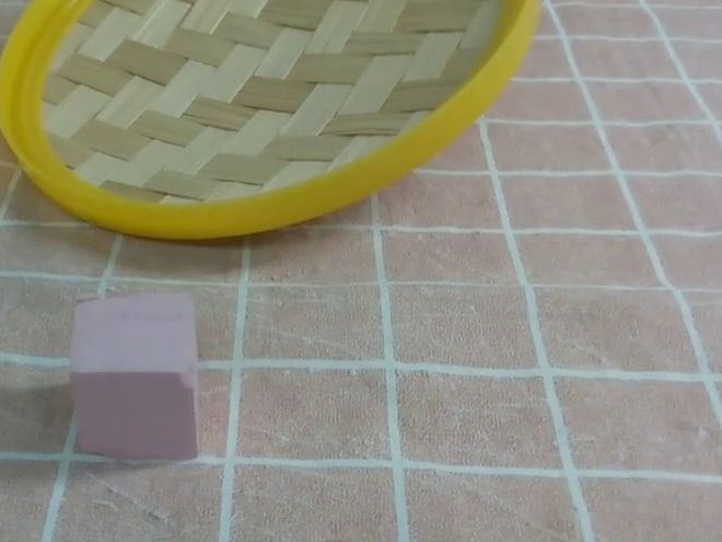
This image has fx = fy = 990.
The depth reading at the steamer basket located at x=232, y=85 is 42.3 centimetres.
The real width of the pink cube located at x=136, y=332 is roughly 3.4 centimetres.
